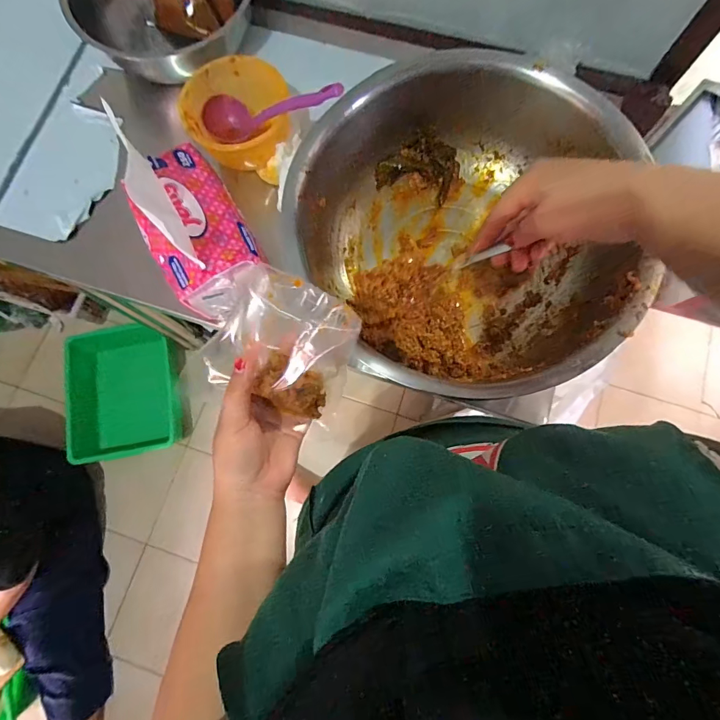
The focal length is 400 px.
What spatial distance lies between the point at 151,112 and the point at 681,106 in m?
2.272

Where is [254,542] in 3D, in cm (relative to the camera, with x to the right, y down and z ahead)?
(-8.6, 14.8, 32.8)

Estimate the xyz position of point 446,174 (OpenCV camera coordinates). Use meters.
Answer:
(0.118, -0.253, 0.552)

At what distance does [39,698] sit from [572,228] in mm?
1548

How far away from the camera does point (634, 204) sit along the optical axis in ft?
0.888

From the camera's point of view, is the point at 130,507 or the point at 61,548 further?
the point at 130,507

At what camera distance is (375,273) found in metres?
0.379

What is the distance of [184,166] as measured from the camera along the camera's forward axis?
48.5 cm

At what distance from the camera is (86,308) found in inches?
50.69

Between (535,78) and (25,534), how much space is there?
4.569ft

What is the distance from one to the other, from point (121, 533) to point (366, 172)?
4.121 feet

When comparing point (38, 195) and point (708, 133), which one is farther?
point (708, 133)

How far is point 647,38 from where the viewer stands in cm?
53.7

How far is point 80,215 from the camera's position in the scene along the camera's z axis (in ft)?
1.868

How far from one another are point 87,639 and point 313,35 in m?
1.524

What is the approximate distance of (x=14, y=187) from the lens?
57.1 centimetres

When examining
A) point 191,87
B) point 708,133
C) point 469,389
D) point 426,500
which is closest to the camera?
point 426,500

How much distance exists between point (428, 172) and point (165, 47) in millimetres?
456

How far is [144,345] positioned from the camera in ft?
4.615

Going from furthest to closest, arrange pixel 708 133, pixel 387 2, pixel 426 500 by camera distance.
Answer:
1. pixel 708 133
2. pixel 387 2
3. pixel 426 500

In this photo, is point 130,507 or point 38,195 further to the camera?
point 130,507

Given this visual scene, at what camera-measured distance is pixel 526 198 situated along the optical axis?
326 mm

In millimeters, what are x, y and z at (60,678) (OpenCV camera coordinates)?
(-771, 819, 1038)
